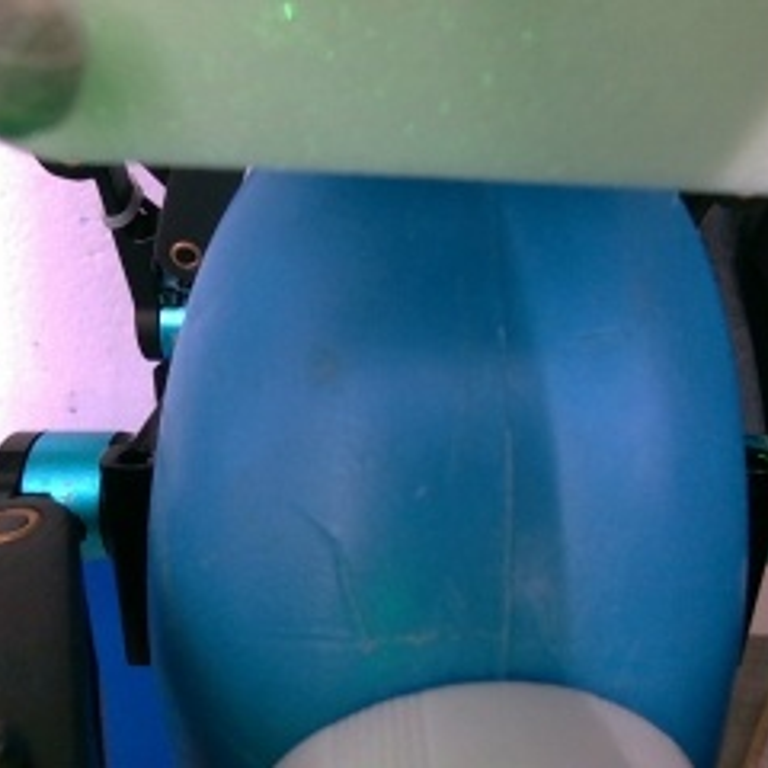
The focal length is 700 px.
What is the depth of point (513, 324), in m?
0.06
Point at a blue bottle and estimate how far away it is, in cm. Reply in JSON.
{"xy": [449, 504], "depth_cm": 6.0}
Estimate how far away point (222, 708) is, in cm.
6.4
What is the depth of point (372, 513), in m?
0.06
